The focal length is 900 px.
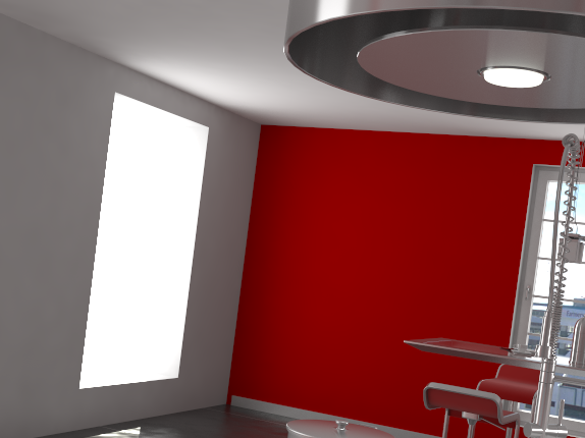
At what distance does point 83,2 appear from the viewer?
16.1ft

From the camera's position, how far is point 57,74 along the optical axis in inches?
230

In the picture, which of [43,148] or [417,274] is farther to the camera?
[417,274]

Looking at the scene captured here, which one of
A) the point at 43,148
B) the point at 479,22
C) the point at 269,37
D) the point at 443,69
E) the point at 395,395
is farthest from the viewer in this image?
the point at 395,395

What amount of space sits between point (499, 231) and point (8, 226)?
3880mm

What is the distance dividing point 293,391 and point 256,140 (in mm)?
2312

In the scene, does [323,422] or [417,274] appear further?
[417,274]

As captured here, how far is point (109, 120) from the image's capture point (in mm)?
6372

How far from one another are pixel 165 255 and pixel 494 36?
6.69 meters

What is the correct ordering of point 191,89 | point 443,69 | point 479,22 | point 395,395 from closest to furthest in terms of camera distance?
point 479,22, point 443,69, point 191,89, point 395,395

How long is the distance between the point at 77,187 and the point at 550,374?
4252 mm

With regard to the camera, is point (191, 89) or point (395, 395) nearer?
point (191, 89)

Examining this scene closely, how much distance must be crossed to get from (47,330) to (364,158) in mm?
3256

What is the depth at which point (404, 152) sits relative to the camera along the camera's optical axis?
778cm

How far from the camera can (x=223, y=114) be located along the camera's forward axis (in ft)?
25.5

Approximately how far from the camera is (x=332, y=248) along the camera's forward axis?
7972 millimetres

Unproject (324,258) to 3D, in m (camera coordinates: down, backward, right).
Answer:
(0.35, -8.00, 0.28)

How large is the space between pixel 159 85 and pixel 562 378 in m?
4.93

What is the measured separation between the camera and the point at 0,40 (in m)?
5.38

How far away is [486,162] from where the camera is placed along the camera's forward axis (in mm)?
7475

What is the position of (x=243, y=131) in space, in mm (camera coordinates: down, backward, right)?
(-769, -8108, -439)

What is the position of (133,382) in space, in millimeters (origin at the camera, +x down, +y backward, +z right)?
(1262, -6895, -1231)

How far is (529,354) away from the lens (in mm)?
5299
